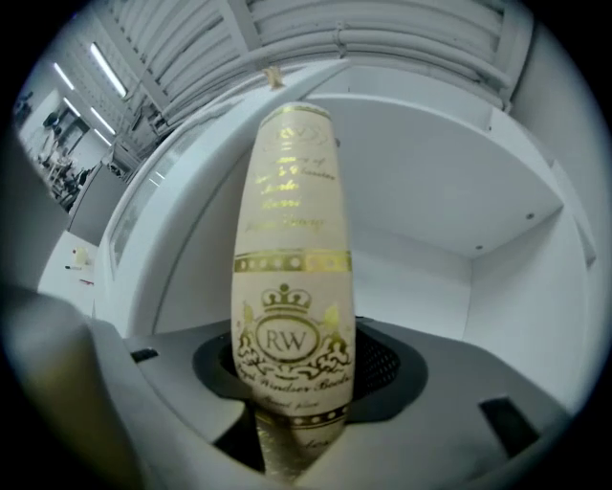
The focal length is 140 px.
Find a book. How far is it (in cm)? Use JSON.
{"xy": [292, 286], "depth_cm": 5.5}
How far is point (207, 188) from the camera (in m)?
0.076
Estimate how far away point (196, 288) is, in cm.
8.2
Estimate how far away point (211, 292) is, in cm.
9.3
